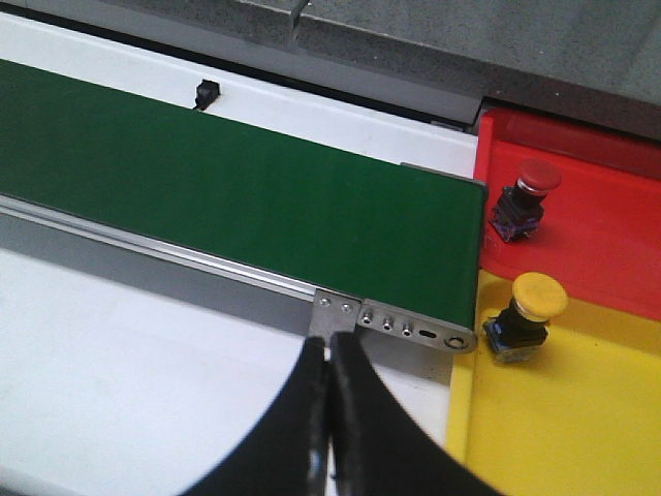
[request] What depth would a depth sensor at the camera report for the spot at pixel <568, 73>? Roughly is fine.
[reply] 53 cm
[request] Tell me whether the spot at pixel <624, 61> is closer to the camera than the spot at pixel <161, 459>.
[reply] No
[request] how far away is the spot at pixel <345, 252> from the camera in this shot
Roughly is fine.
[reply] 37 cm
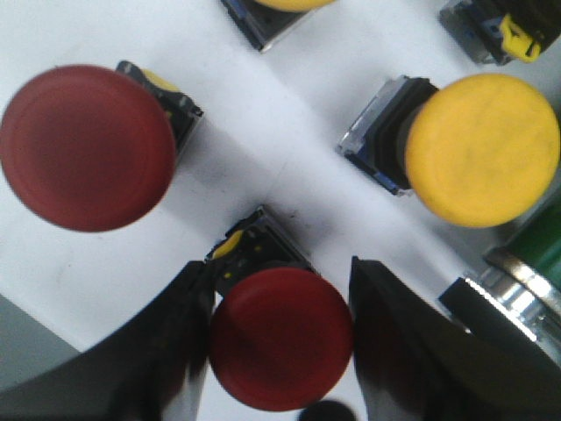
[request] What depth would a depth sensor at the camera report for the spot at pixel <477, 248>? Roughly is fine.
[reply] 19 cm
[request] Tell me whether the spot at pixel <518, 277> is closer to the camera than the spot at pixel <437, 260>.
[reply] Yes
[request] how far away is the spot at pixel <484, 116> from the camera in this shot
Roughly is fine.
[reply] 10 cm
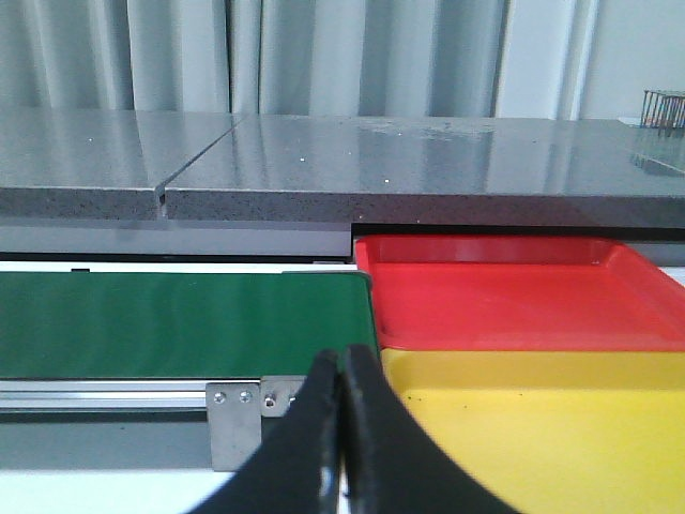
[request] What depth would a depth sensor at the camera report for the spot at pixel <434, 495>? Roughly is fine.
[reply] 6 cm
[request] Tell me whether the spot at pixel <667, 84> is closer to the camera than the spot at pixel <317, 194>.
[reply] No
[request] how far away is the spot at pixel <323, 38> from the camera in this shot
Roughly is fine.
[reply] 119 cm
